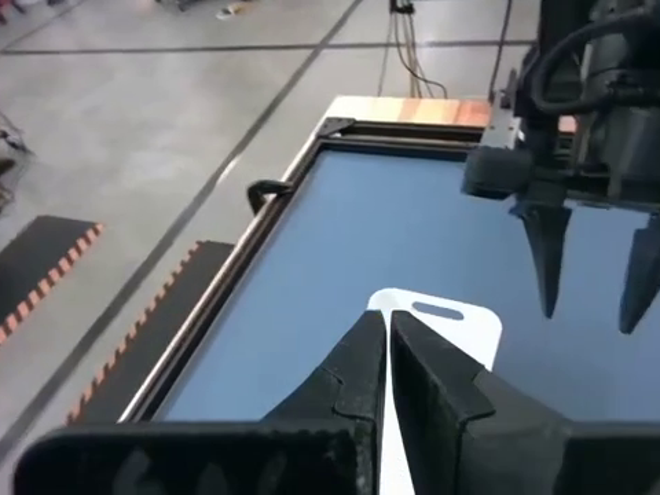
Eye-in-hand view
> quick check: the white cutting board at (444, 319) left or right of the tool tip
Right
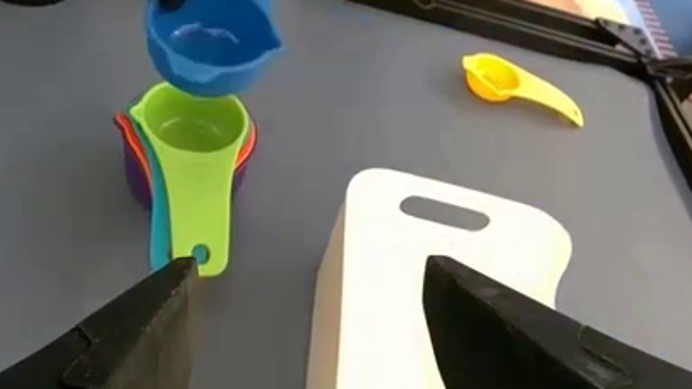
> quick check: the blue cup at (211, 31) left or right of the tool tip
Left
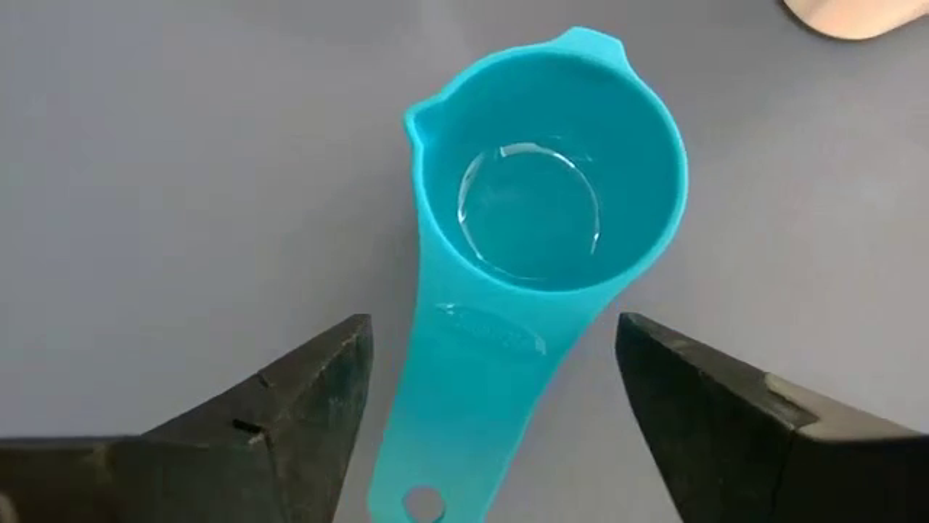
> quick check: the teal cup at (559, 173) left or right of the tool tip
Right
